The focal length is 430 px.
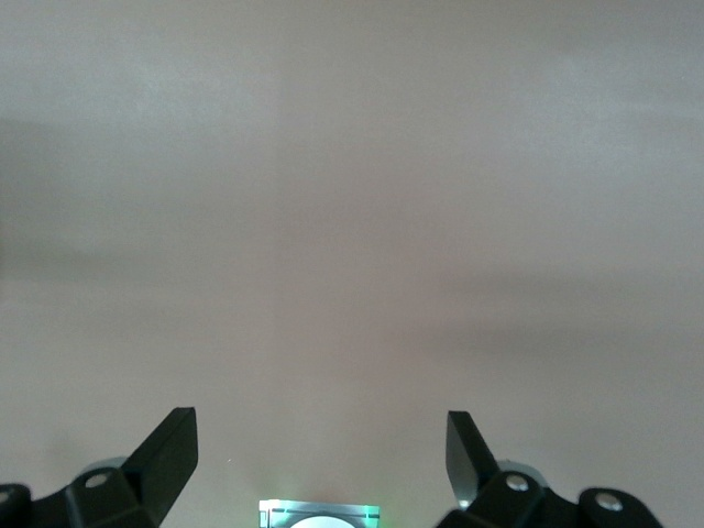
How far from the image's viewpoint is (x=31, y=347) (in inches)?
24.78

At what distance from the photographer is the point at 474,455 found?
0.118 m

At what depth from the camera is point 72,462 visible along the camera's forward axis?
0.675 m

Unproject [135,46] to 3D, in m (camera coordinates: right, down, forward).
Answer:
(-0.278, -0.278, 0.534)

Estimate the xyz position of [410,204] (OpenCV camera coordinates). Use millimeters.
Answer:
(76, -83, 577)

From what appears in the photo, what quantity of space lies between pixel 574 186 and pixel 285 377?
19.29 inches

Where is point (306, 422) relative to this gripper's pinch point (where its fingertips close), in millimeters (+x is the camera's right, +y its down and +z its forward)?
(-64, 183, 491)

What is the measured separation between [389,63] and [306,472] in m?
0.615

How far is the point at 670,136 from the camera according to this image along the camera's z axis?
55.4 cm

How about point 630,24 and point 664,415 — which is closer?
point 630,24

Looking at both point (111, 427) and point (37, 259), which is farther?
point (111, 427)

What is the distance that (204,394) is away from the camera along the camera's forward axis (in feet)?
2.118

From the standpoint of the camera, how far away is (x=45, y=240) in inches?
23.31

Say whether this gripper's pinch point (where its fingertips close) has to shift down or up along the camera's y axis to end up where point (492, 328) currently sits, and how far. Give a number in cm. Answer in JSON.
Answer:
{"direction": "down", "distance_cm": 3.1}

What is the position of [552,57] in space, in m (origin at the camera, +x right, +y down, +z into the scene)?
(0.250, -0.263, 0.533)

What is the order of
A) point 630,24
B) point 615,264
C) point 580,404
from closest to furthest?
point 630,24, point 615,264, point 580,404

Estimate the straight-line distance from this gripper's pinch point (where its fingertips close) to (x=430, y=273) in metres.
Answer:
0.453

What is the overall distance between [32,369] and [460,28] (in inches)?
30.51

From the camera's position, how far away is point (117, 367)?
0.636 metres

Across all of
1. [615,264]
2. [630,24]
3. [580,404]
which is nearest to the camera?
[630,24]

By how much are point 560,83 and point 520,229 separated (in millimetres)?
192

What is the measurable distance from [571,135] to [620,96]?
0.076 meters

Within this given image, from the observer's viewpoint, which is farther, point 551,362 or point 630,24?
point 551,362

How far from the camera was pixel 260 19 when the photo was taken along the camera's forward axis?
52.6 centimetres

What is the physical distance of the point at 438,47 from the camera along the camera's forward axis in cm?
53.2

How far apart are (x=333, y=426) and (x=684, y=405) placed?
537mm

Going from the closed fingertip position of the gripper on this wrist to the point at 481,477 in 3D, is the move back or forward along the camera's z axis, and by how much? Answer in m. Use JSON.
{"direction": "back", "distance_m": 0.050}
